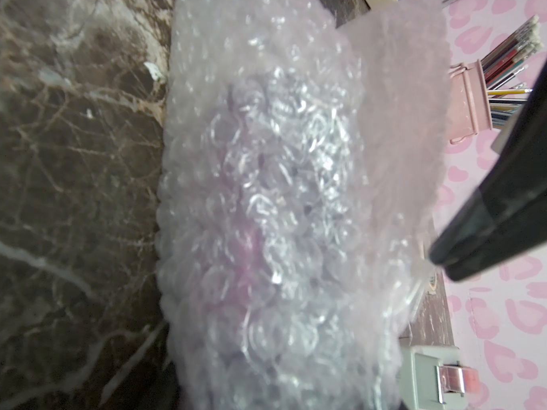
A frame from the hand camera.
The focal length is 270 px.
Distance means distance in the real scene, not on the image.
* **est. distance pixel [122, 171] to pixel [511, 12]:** 81 centimetres.
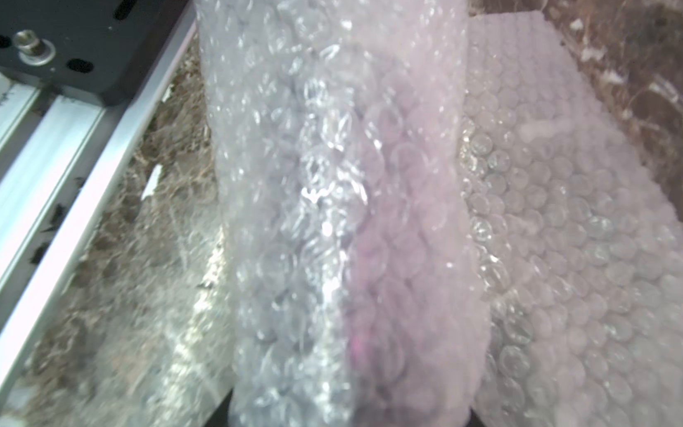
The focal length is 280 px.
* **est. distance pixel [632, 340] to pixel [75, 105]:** 27 centimetres.
